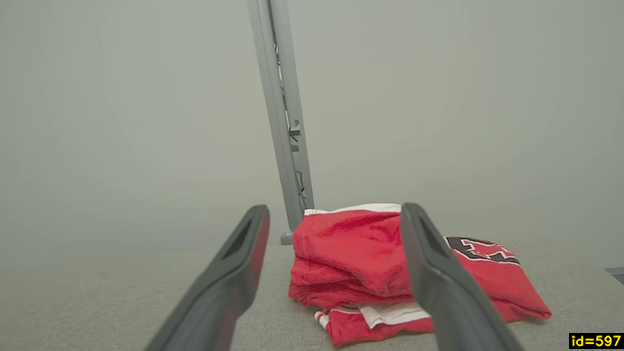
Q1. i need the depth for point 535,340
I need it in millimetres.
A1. The depth is 261 millimeters.

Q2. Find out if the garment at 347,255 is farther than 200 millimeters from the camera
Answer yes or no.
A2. Yes

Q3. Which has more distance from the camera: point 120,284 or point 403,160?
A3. My answer is point 403,160.

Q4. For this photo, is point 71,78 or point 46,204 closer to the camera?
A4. Closer: point 71,78

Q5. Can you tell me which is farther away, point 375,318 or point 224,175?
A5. It's point 224,175.

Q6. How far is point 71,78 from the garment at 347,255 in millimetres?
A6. Somewhere around 720 millimeters.

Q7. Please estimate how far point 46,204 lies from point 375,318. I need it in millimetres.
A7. About 875 millimeters.

